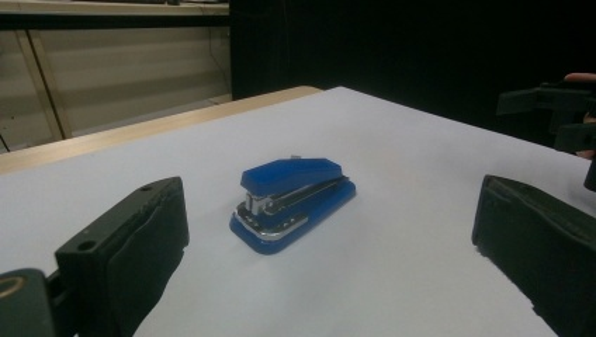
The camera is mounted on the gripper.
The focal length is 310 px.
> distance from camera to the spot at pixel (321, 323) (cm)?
It's about 19.9 cm away.
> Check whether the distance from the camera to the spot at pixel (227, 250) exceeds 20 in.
no
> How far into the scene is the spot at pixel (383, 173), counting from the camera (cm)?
Maybe 37.3 cm.
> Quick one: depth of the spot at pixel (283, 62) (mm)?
The spot at pixel (283, 62) sits about 1240 mm away.
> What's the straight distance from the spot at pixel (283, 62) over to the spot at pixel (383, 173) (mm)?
Around 986 mm.
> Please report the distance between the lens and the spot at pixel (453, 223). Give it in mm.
The spot at pixel (453, 223) sits about 301 mm away.
